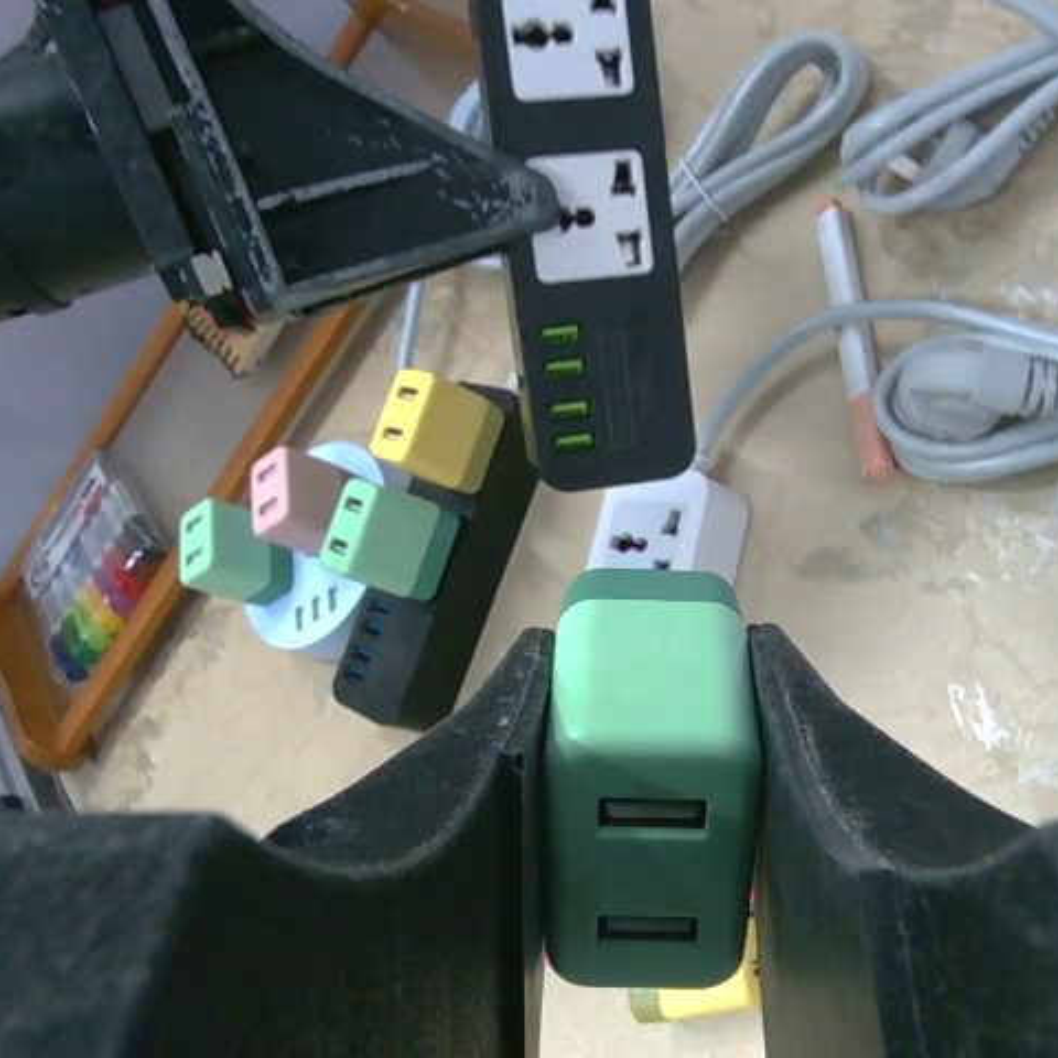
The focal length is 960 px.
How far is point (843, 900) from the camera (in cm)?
6.1
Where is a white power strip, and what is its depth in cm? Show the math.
Position in the image: (671, 523)
Edge pixels: (601, 514), (748, 530)
Size in the image = sqrt((748 - 601)^2 + (530 - 514)^2) = 148 px
Physical size: about 5.8 cm
Distance = focal length * physical size / size in the image = 960 * 5.8 / 148 = 37.6 cm
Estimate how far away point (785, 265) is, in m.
0.406
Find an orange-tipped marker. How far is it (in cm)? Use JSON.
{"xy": [832, 221], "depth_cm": 38.5}
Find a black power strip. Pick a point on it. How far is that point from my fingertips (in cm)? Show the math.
Where the fingertips would meet: at (655, 642), depth: about 15.0 cm
Black power strip: at (567, 56), depth: about 26.1 cm
Ahead = object depth - fingertip depth = 26.1 - 15.0 = 11.1 cm
Right of the fingertips: about -2.5 cm
Down from the fingertips: about -14.9 cm
Total distance = sqrt(ahead^2 + right^2 + down^2) = sqrt(11.1^2 + (-2.5)^2 + (-14.9)^2) = 18.7 cm
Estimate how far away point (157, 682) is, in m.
0.569
